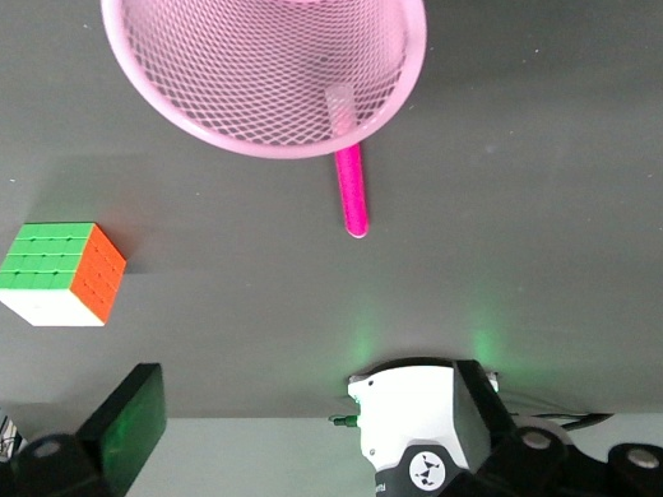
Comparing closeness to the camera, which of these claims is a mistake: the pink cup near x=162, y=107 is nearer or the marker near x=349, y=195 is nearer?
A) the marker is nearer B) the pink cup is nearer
A) the marker is nearer
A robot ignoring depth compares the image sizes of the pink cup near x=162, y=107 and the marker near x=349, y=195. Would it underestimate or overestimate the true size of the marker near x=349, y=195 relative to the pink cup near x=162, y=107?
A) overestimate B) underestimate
B) underestimate
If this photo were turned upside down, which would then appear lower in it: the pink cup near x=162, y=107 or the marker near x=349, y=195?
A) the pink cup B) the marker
A) the pink cup
